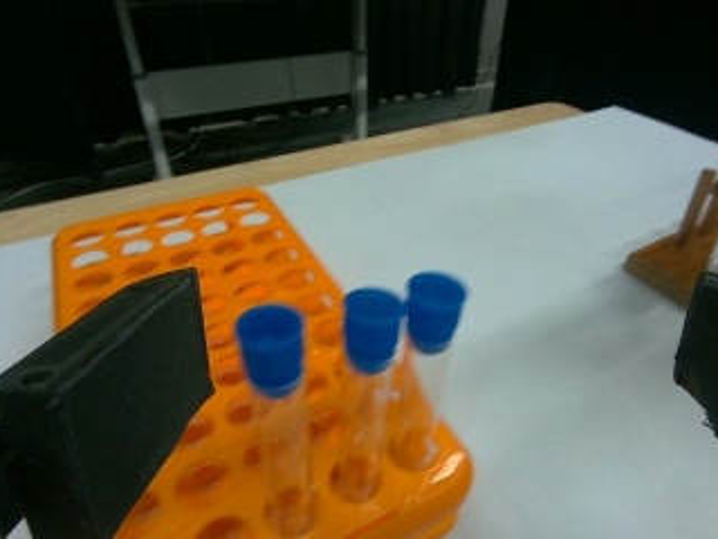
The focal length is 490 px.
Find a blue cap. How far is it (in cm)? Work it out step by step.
Pixel: (270, 322)
Opposite edges: (269, 306), (269, 396)
Size in pixels = 396 - 306 = 90 px
True size ≈ 2.1 cm
Distance from the camera = focal length · true size / size in pixels = 490 · 2.1 / 90 = 11.4 cm
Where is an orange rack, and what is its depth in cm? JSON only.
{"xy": [225, 234], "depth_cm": 28.2}
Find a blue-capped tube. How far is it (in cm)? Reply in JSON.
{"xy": [436, 290], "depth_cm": 13.3}
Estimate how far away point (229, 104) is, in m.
1.69
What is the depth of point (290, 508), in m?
0.15
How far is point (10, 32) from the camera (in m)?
1.30
